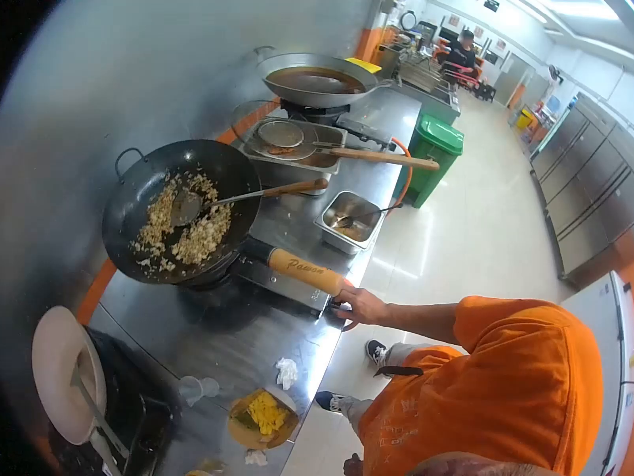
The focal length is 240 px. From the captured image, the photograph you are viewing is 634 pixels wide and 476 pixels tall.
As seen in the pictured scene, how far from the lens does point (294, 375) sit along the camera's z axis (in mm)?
486

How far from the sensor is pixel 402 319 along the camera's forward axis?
47.1cm

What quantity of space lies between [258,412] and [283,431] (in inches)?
2.81

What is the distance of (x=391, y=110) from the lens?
5.343 feet

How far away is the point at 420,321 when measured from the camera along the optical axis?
42.6cm

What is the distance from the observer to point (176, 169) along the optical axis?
1.850ft

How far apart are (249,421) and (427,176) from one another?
1.91 m

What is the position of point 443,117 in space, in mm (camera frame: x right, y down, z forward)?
(917, -915, 1478)

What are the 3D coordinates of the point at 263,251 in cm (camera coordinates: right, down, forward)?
(-10.1, 2.4, 44.9)

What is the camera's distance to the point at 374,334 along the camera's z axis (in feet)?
4.41

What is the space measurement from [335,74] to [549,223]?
330.8 centimetres

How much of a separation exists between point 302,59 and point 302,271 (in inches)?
39.15

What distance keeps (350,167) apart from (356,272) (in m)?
0.48

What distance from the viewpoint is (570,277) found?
4.682 feet

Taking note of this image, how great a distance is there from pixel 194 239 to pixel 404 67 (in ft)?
6.19

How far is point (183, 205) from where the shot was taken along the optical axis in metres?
0.56

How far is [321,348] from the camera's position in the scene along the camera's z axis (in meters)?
0.58

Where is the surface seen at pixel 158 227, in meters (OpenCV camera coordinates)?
(-0.397, -0.027, 0.511)
